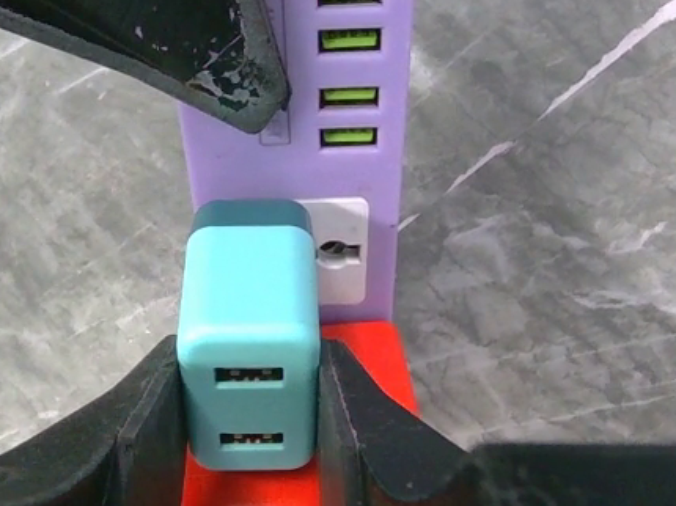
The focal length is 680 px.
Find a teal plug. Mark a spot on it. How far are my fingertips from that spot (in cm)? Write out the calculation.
Where the fingertips would meet: pixel (257, 352), depth ~ 14.9 cm
Teal plug: pixel (246, 344), depth ~ 12.1 cm
Forward = object depth - fingertip depth = 12.1 - 14.9 = -2.8 cm
Right of the fingertips ~ -0.1 cm
Down from the fingertips ~ -0.5 cm
Straight-line distance = sqrt(forward**2 + right**2 + down**2) = sqrt((-2.8)**2 + (-0.1)**2 + (-0.5)**2) = 2.8 cm
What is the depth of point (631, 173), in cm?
22.7
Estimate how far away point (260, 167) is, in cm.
14.8
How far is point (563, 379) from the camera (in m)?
0.233
